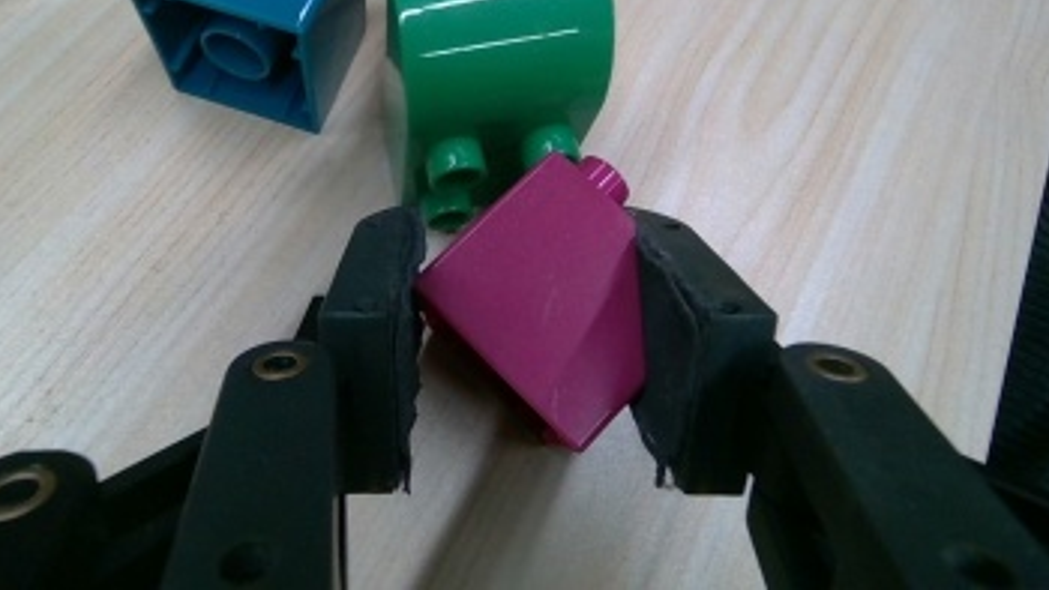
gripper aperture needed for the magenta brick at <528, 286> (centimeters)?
I'd estimate 2.8 cm.
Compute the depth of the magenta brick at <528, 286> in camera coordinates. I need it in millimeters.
Close to 84 mm.
